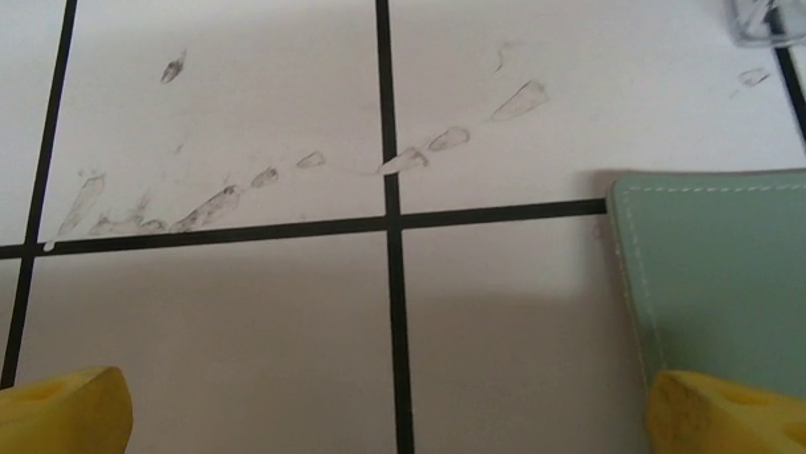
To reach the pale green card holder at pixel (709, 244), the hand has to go right.
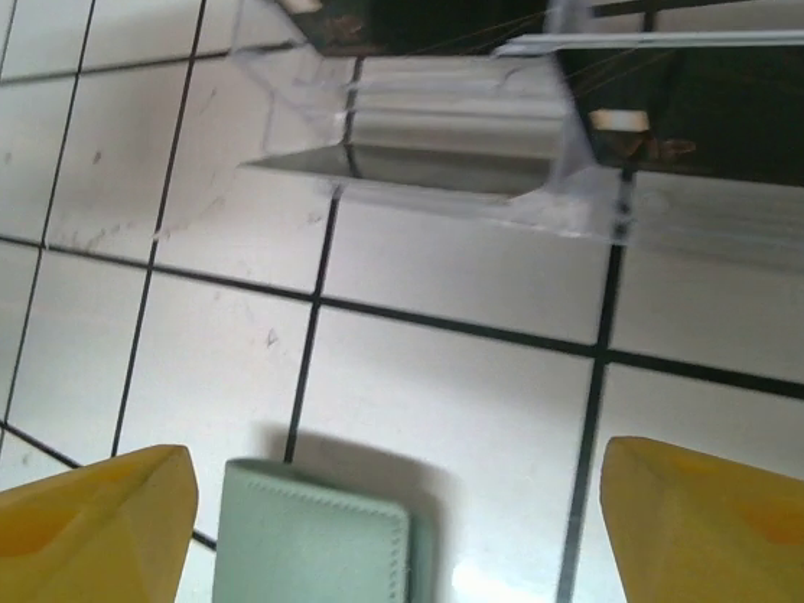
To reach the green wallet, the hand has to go left.
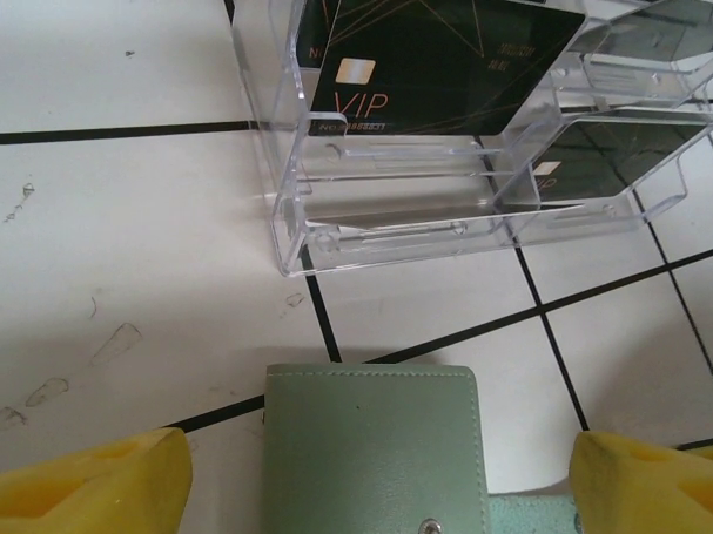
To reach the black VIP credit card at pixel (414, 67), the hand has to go right.
